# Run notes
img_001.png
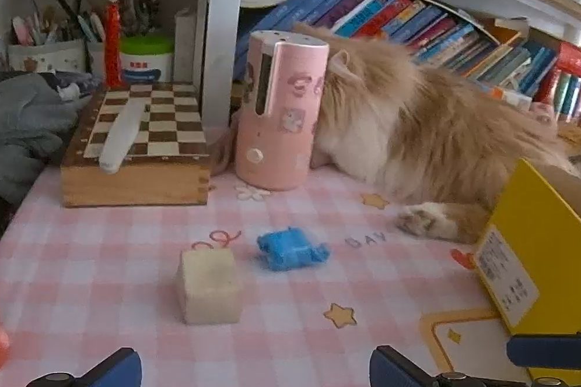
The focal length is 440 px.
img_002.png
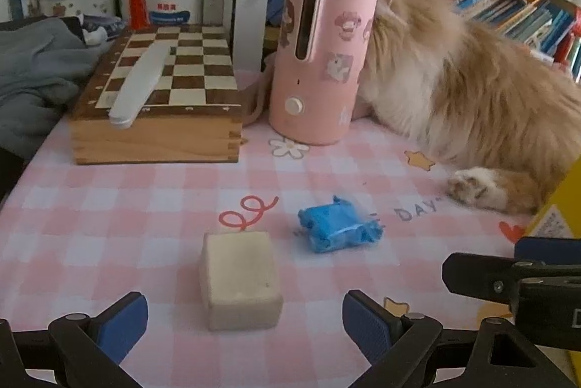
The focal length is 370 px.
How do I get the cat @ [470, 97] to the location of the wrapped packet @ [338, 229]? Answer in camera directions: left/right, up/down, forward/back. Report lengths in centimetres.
18.4 centimetres to the left, 13.4 centimetres down, 10.3 centimetres back
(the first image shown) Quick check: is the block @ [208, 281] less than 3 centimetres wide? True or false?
false
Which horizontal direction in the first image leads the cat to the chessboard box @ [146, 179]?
left
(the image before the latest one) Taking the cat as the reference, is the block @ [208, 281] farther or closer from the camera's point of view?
closer
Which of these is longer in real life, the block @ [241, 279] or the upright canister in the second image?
the upright canister
